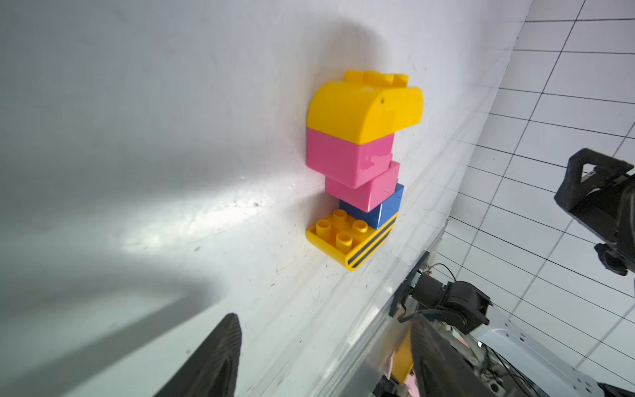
- Do you know how far the fingertips are from the pink brick @ <349, 163>? Round it.
- Around 0.07 m.
- Going 0.03 m along the direction the fingers point: short of the blue brick @ <384, 211> still? Write 1 for yes and 0 for no.
- 1
- Please estimate how far the lego @ <360, 109> lies ahead of the gripper tips along its pointing axis. Round it.
- Around 0.03 m.
- Where is the blue brick @ <384, 211> left-right relative to the gripper fingers, and how far? Round it.
- 0.04 m right.
- hmm, the lego @ <360, 109>... left of my hand or right?
- Right.
- Where does the blue brick @ <384, 211> lie vertically with respect to the gripper's line of approach, according to the wrist camera? Round it.
- 0.02 m up.
